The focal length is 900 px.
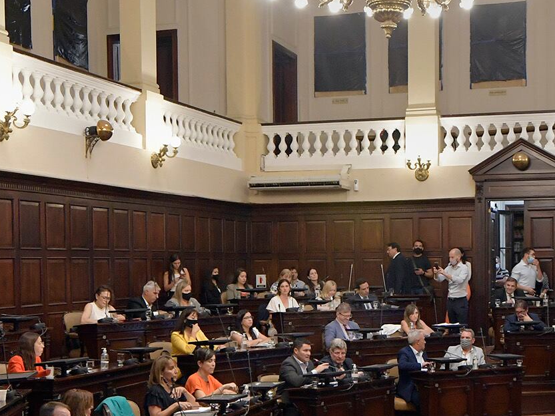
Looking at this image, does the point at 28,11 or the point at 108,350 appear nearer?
the point at 108,350

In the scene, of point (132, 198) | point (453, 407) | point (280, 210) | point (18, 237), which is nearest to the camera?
point (453, 407)

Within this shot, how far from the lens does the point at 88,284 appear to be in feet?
41.3

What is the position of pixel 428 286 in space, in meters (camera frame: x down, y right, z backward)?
(1.28, 2.46, -14.56)

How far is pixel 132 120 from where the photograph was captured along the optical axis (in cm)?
1336

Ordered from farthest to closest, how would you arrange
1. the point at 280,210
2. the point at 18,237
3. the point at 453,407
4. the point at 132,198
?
the point at 280,210
the point at 132,198
the point at 18,237
the point at 453,407

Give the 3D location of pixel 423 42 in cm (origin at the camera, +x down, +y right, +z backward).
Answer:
(-269, 242, -1517)

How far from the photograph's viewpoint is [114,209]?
1303 cm

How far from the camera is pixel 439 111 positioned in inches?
643

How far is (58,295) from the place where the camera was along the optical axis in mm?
12062

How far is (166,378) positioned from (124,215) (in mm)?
6164

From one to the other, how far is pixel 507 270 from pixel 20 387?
417 inches

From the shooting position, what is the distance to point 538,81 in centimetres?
1698

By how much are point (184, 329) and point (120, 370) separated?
1966mm

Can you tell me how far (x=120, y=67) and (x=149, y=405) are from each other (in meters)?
8.56

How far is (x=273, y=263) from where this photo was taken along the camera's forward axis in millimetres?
16432

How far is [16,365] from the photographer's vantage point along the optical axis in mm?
7978

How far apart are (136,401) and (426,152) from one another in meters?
7.69

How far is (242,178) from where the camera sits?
1620 cm

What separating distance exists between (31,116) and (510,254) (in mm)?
9103

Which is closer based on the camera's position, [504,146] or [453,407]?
[453,407]

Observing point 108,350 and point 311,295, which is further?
point 311,295

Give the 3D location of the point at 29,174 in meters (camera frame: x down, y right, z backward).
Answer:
(-0.38, -2.98, -11.35)
